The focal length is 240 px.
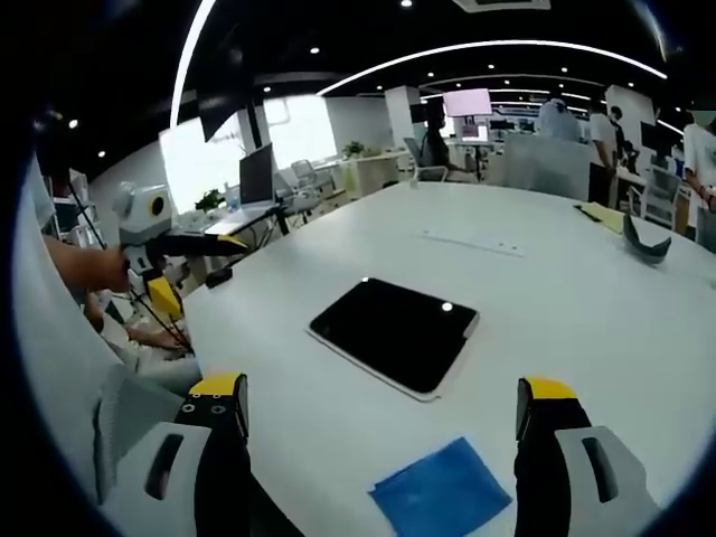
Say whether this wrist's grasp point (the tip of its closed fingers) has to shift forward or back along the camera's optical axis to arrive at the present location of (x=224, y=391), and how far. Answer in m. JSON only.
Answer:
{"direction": "back", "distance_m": 0.046}

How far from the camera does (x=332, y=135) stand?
15.960 ft

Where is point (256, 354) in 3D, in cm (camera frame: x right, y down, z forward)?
(-19.0, 13.2, 33.9)

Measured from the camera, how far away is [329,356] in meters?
0.317

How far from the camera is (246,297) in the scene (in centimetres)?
50.3

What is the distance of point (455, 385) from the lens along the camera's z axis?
0.789ft

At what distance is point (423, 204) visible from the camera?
2.714 feet

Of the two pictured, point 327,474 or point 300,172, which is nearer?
point 327,474

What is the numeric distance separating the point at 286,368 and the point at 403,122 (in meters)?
6.440

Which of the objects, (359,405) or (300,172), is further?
(300,172)

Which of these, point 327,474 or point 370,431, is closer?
point 327,474

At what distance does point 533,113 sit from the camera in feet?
12.629

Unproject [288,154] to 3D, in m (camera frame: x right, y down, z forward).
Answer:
(-1.786, -2.529, 4.334)

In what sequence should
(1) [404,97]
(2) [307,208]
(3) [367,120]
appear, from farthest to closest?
1. (3) [367,120]
2. (1) [404,97]
3. (2) [307,208]

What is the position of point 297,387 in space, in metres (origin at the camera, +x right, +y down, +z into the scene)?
(-0.100, 0.151, 0.276)

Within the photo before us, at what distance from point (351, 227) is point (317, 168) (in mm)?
4248

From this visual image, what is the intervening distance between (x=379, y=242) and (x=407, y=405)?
1.443 feet

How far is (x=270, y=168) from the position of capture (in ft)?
2.493

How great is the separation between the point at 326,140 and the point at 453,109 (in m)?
3.366

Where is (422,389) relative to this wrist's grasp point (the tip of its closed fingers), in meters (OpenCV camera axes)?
(0.046, 0.076, 0.114)

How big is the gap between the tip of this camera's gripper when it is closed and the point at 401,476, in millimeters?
133

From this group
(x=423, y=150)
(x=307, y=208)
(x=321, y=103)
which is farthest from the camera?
(x=321, y=103)

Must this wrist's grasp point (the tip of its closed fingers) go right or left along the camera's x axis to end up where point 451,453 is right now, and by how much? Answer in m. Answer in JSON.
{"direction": "right", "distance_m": 0.062}

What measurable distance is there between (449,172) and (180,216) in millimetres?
3032

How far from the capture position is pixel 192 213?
2.067 meters

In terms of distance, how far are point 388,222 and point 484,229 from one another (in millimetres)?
297

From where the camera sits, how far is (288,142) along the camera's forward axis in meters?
4.257
